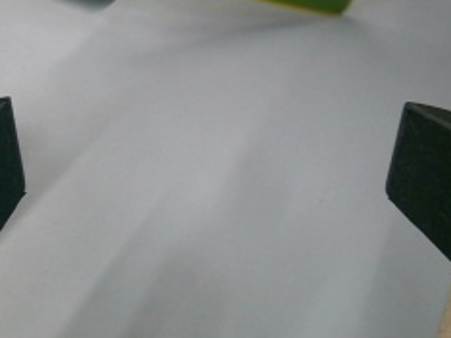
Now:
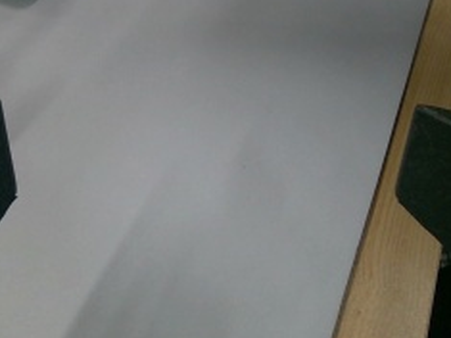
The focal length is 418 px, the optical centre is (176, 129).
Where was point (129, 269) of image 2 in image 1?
[198, 299]
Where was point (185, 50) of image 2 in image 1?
[258, 68]
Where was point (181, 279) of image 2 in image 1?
[252, 315]
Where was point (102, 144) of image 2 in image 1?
[172, 162]
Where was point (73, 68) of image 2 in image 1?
[144, 78]
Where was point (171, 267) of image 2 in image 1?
[242, 302]
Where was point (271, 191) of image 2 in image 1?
[349, 228]
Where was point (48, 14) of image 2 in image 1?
[120, 20]
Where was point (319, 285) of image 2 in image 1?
out of view
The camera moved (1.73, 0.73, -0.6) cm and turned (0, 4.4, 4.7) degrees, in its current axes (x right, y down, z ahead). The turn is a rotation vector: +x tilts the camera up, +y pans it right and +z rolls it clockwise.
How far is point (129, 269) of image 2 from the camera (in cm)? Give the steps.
Match in image 1: (198, 299)
Lens distortion: small
With the camera's turn undone = (198, 299) rotated by (0, -4.4, -4.7) degrees = (180, 298)
Shift in x = 180 − 129 = 51 px
Pixels from centre = 180 − 176 = 4 px
Depth = (focal length × move right − pixels from centre × move ahead) / shift = (418 × 1.73 − 4 × (-0.6)) / 51 = (723.14 − (-2.4)) / 51 = 725.54 / 51 = 14.2 cm
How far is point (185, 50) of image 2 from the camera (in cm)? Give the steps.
Match in image 1: (258, 68)
Lens distortion: small
With the camera's turn undone = (258, 68) rotated by (0, -4.4, -4.7) degrees = (220, 64)
Shift in x = 220 − 185 = 35 px
Pixels from centre = 220 − 176 = 44 px
Depth = (focal length × move right − pixels from centre × move ahead) / shift = (418 × 1.73 − 44 × (-0.6)) / 35 = (723.14 − (-26.4)) / 35 = 749.54 / 35 = 21.4 cm
